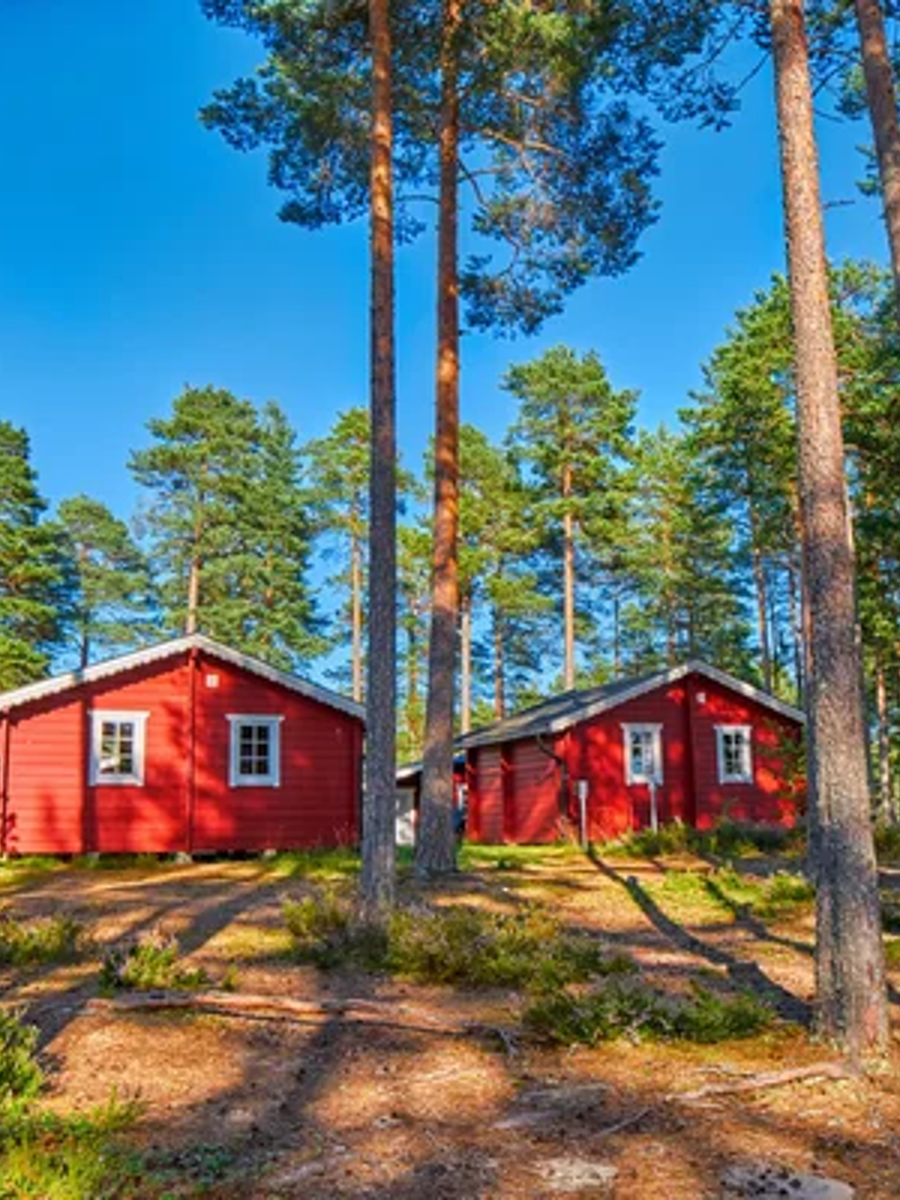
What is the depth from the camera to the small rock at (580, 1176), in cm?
425.8
